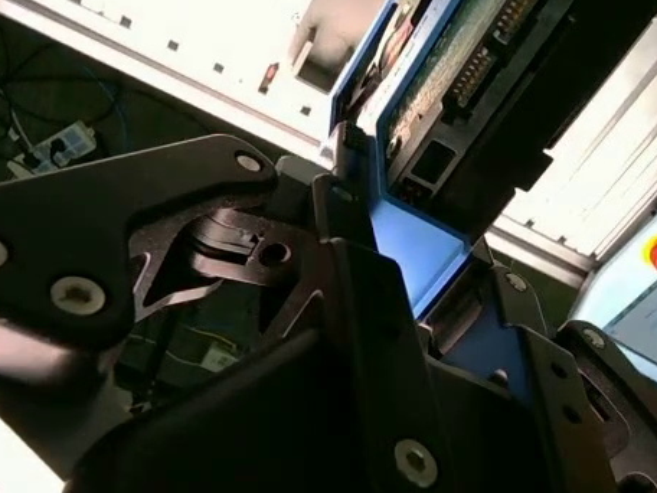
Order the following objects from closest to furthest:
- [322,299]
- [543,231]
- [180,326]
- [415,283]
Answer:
[322,299] → [415,283] → [543,231] → [180,326]

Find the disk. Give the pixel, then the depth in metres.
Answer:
[523, 39], 0.114 metres

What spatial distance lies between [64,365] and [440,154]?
0.09 meters

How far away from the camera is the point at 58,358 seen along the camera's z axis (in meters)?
0.07

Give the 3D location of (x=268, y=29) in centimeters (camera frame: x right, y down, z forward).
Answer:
(-4.8, -17.4, 45.2)

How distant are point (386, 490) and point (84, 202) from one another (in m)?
0.06

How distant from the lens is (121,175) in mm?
91

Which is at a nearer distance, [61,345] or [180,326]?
[61,345]

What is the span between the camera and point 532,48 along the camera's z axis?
113 mm

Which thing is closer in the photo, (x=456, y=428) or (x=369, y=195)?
(x=456, y=428)

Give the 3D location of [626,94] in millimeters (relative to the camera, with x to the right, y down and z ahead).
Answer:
(253, -129, 468)

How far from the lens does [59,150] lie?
1426mm

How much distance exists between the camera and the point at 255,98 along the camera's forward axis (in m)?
0.48

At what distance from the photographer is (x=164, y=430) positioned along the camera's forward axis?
0.210 ft

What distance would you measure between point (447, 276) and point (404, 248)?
0.040ft

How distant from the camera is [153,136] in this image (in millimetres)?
1409

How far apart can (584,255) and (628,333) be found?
9.3 centimetres

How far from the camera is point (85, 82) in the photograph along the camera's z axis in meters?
1.34
